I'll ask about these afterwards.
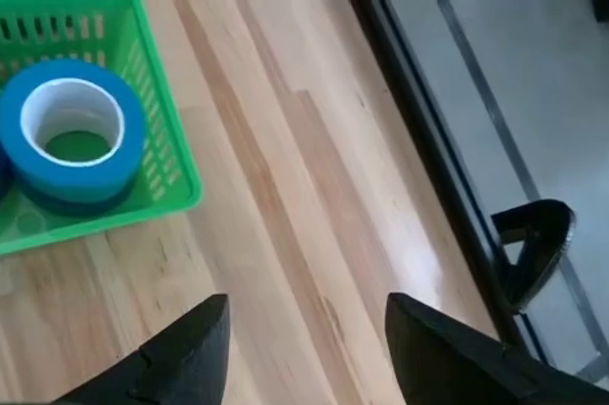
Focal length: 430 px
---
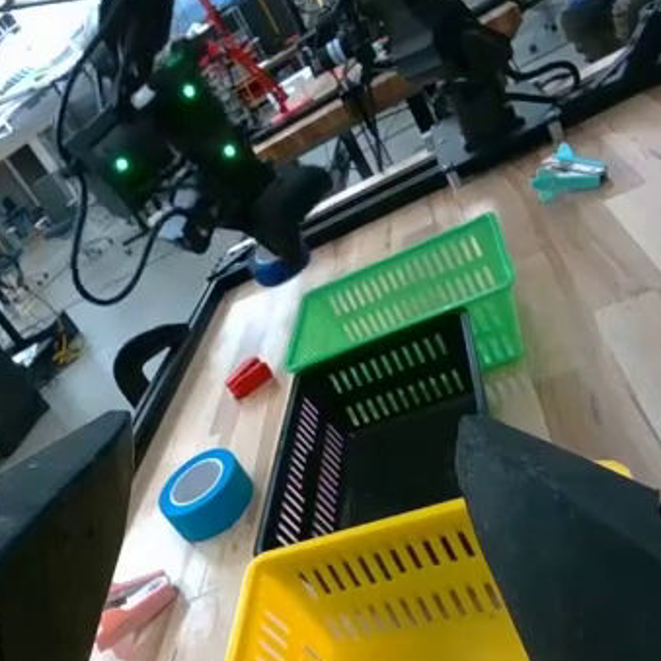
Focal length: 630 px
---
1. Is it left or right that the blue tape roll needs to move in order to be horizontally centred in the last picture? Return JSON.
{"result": "right"}
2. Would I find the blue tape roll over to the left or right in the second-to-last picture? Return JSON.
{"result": "left"}
